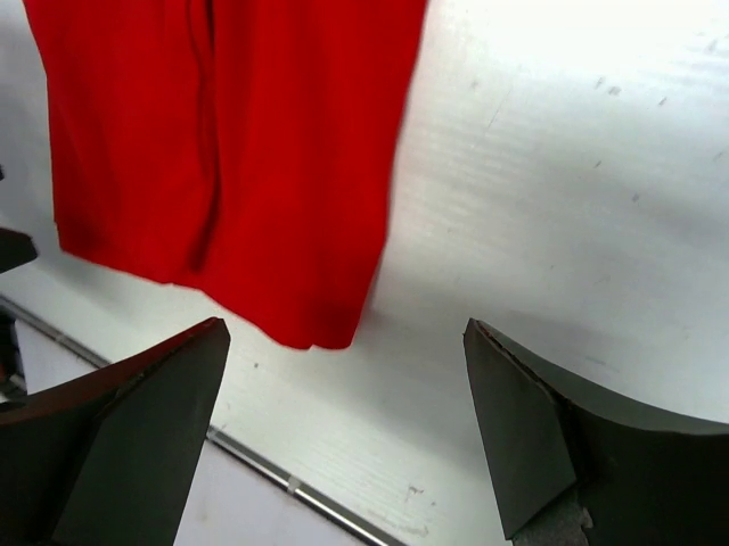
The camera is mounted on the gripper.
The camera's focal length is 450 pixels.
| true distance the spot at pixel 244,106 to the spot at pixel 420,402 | 0.155 metres |
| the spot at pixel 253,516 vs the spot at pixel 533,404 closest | the spot at pixel 533,404 |
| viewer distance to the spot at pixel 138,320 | 0.286 metres |
